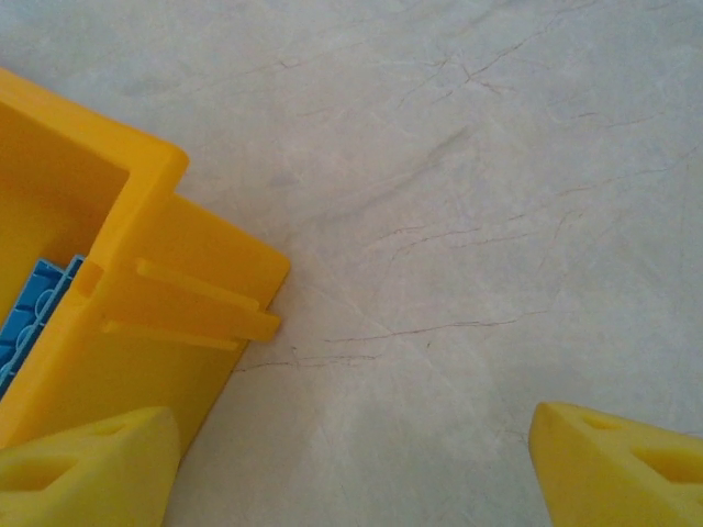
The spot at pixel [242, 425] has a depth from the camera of 6.1 inches.
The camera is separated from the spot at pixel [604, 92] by 5.5 inches.
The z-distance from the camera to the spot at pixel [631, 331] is 4.7 inches.
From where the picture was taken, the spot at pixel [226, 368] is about 6.1 inches away.
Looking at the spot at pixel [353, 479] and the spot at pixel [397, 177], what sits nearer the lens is the spot at pixel [353, 479].
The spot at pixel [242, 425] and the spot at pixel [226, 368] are 0.8 inches apart.
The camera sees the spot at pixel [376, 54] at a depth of 7.1 inches.
